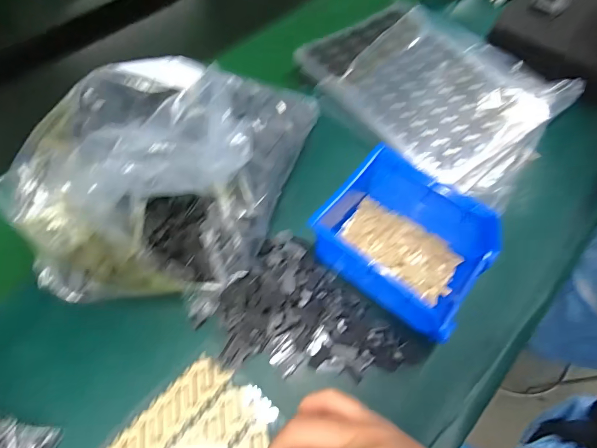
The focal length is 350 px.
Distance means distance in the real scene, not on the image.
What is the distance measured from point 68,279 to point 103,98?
0.489 ft

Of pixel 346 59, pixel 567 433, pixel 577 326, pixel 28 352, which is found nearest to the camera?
pixel 567 433

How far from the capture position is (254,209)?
11.29 inches

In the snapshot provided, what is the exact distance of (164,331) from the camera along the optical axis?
0.302 m

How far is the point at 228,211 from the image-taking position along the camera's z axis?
279 millimetres

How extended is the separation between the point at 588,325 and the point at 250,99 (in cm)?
57.8

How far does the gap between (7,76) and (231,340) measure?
0.491 meters

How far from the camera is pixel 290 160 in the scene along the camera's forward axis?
0.358 m

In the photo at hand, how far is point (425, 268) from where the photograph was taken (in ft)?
1.085

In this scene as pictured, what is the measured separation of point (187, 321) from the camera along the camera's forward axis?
30.4cm

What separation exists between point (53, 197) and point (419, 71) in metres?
0.418

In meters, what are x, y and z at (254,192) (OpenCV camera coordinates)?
(-0.035, -0.025, 0.287)

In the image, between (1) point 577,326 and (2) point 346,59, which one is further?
(1) point 577,326

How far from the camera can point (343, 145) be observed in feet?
1.451

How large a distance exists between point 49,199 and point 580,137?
532 millimetres

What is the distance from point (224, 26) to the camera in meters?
0.688

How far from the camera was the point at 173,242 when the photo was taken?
0.300 m

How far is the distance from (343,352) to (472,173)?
24.3 cm

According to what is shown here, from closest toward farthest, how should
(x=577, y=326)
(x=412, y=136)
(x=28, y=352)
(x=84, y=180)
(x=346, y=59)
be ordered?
(x=84, y=180) < (x=28, y=352) < (x=412, y=136) < (x=346, y=59) < (x=577, y=326)

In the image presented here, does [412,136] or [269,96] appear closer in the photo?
[269,96]

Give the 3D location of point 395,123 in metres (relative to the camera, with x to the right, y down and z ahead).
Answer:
(0.111, -0.114, 0.408)

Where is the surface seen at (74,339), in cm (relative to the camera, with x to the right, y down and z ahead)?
(-19.2, 9.9, 30.1)

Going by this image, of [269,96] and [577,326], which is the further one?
[577,326]
